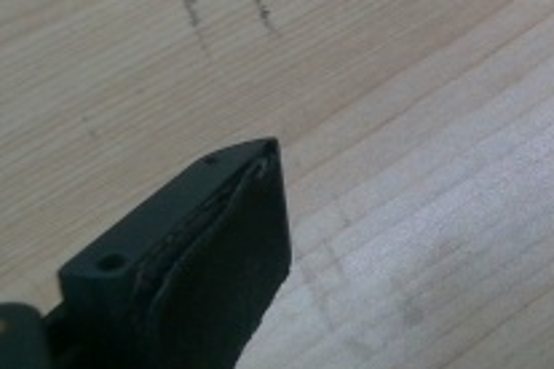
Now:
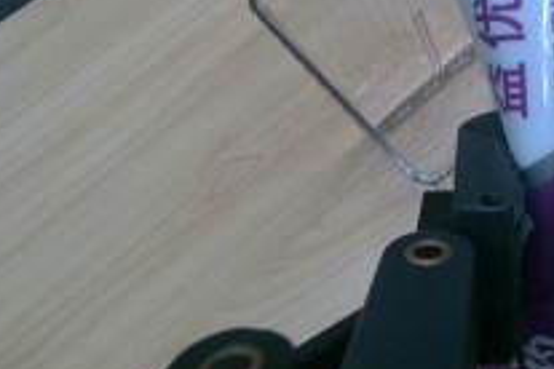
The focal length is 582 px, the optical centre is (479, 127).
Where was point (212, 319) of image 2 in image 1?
out of view
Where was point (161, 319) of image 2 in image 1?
out of view
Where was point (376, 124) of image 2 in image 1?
out of view
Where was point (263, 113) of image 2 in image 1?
out of view
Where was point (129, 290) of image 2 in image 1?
out of view
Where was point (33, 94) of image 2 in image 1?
out of view
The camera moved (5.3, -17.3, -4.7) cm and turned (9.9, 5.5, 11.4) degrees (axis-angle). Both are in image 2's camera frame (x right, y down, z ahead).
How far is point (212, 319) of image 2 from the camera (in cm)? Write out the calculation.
Same point in image 1: out of view, so can't triangulate
Depth: about 26.2 cm
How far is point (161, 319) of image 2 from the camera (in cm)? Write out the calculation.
Same point in image 1: out of view, so can't triangulate
Depth: about 26.4 cm
